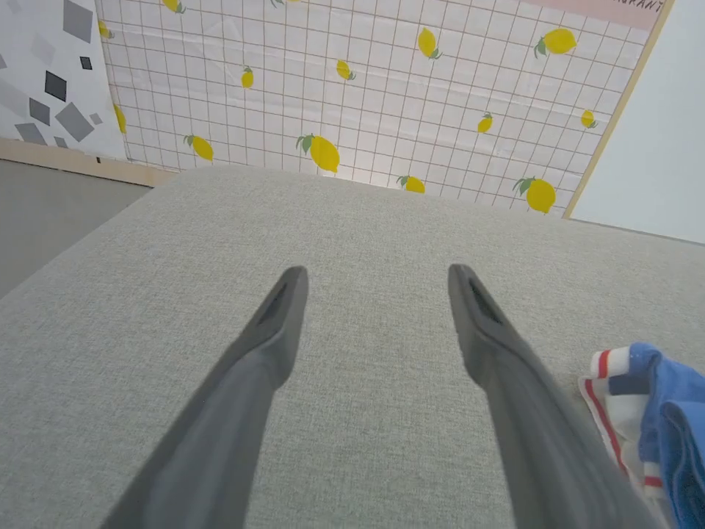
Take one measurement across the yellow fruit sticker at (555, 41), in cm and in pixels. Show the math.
Physical size ≈ 7.7 cm
Opposite edges: (538, 43), (574, 39)
Apparent size = √((574 - 538)² + (43 - 39)²) = 36 px
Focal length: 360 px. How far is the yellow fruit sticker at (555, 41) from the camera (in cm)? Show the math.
Depth = focal length × physical size / apparent size = 360 × 7.7 / 36 = 77.0 cm
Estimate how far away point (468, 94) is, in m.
0.831
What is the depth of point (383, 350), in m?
0.230
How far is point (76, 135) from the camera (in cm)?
98.3
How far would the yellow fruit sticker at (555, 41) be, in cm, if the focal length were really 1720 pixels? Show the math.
Depth = focal length × physical size / apparent size = 1720 × 7.7 / 36 = 367.9 cm
